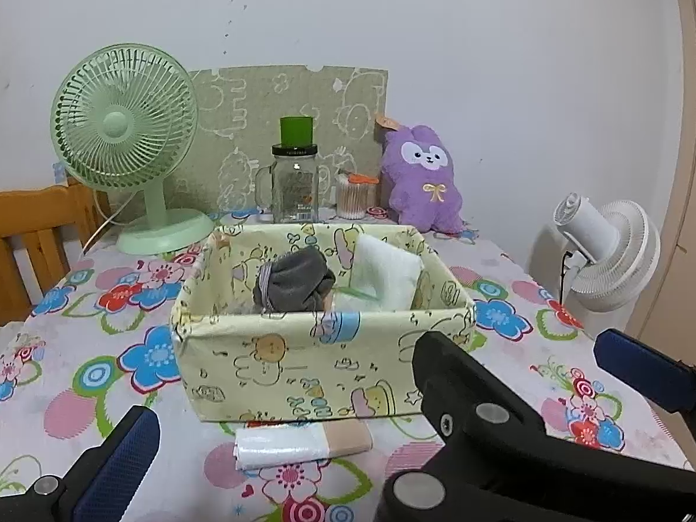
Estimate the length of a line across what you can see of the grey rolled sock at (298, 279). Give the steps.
Actual size ≈ 5.9 cm
Endpoints: (256, 279), (335, 279)
Size in pixels = 335 − 256 = 79 px
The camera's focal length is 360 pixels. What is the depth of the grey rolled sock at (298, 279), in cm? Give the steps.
Distance from the camera = focal length × actual size ÷ size in pixels = 360 × 5.9 ÷ 79 = 26.9 cm
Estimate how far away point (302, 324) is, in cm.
20.5
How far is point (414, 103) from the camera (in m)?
0.60
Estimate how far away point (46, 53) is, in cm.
44.2
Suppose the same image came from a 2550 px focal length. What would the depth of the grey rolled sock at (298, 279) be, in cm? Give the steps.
Distance from the camera = focal length × actual size ÷ size in pixels = 2550 × 5.9 ÷ 79 = 190.4 cm
